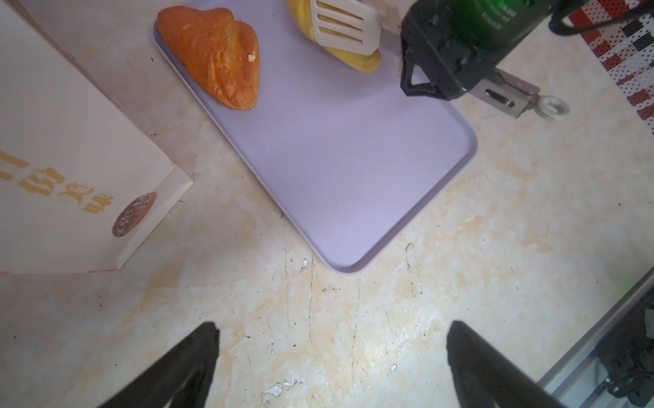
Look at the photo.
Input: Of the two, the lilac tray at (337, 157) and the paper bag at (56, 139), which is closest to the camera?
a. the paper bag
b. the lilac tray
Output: a
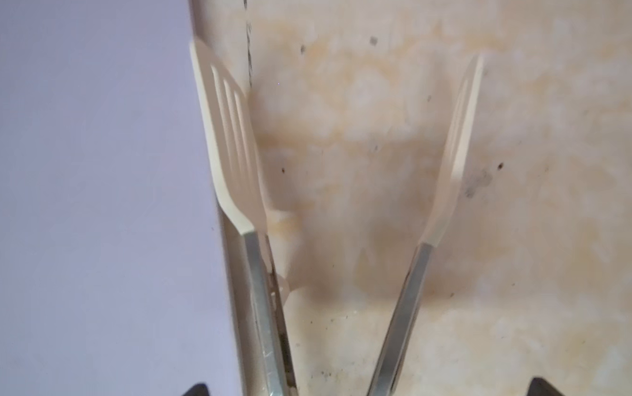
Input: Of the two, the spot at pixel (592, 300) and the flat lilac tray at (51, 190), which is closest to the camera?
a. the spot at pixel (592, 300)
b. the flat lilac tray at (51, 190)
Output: a
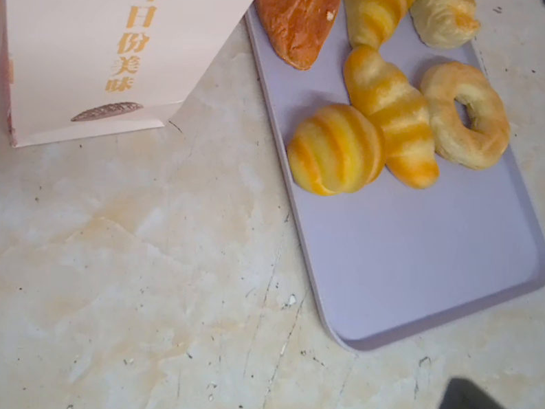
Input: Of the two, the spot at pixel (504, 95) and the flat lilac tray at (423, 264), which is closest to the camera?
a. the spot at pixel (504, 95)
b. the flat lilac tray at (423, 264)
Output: b
